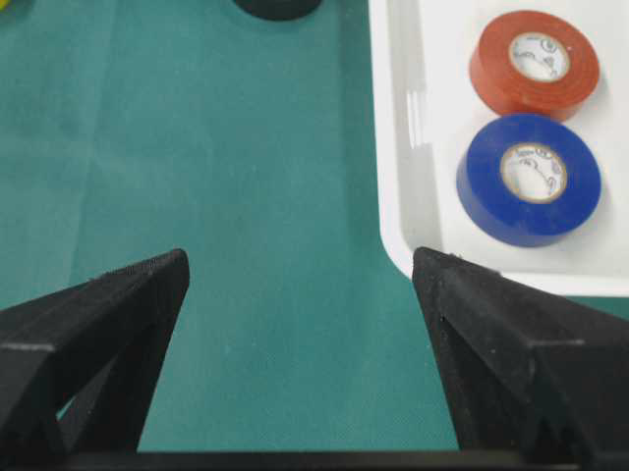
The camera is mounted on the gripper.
Distance of the red tape @ <536, 61> from the lens? Use millimeters. Roughly is fine.
384 mm from the camera.
Camera distance of the surface at <42, 155>? Use millimeters. Roughly is fine.
That's 344 mm.
What depth would a depth sensor at the camera report for the surface at <373, 437>? Use millimeters. Roughly is fine.
About 301 mm.
